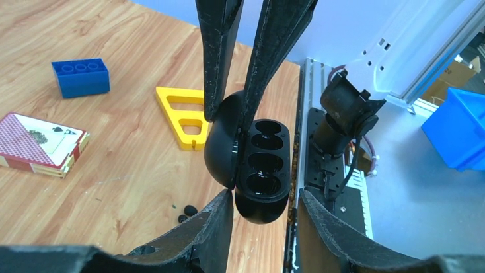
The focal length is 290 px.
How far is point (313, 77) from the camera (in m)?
0.692
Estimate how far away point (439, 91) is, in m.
1.648
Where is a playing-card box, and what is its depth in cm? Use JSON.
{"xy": [36, 145], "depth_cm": 33.5}
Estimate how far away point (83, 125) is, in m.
0.398
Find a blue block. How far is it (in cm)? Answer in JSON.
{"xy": [82, 74], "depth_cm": 40.0}
